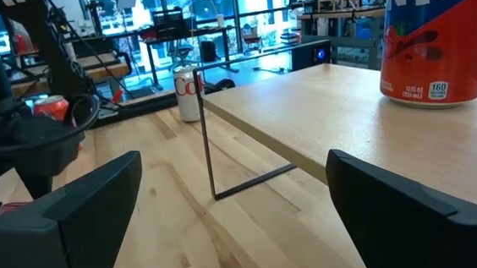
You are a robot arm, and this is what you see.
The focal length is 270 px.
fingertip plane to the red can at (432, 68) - 11 centimetres
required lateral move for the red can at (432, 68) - Right
